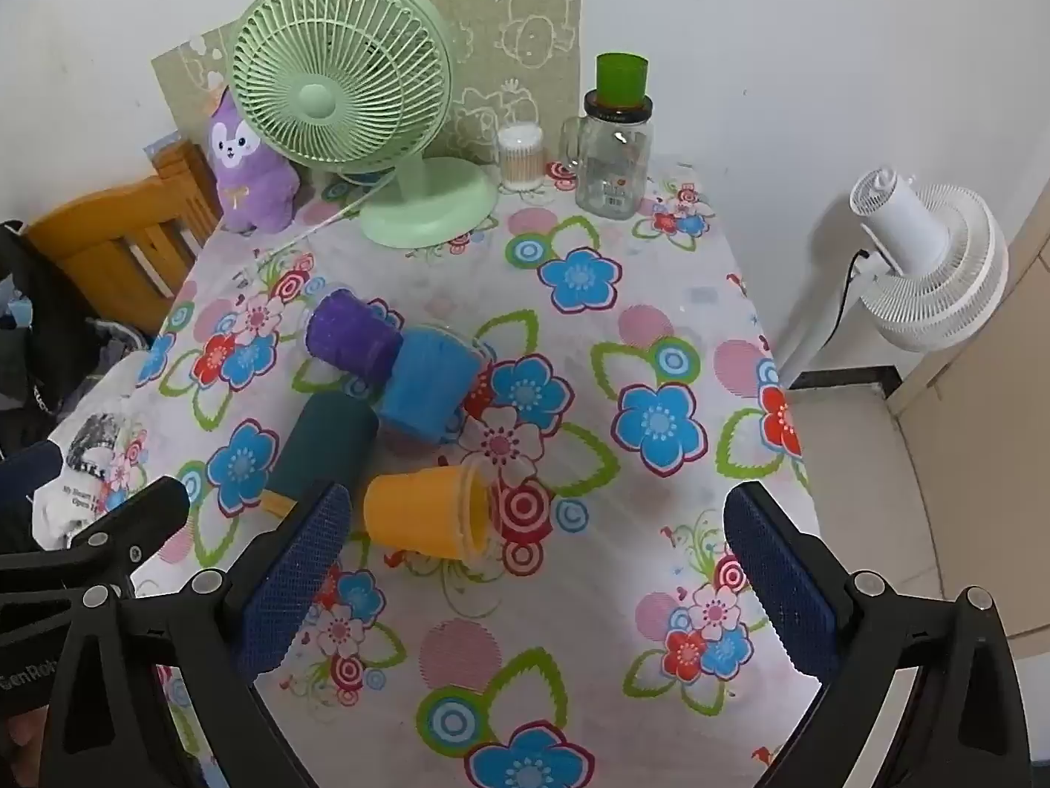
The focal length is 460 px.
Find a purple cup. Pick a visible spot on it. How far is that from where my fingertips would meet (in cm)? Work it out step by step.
Where the fingertips would meet: pixel (539, 481), depth ≈ 12.9 cm
Purple cup: pixel (347, 334), depth ≈ 36.3 cm
Ahead = object depth − fingertip depth = 36.3 − 12.9 = 23.4 cm
Right of the fingertips ≈ -16.0 cm
Down from the fingertips ≈ -5.4 cm
Straight-line distance = √(ahead² + right² + down²) = √(23.4² + (-16.0)² + (-5.4)²) = 28.9 cm
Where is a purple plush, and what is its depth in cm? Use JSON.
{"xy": [256, 180], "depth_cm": 48.5}
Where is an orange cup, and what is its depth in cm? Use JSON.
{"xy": [434, 512], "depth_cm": 26.9}
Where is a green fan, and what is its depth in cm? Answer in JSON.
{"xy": [338, 59], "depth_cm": 27.7}
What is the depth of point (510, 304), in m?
0.451
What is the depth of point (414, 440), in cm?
36.9
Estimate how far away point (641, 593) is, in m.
0.292
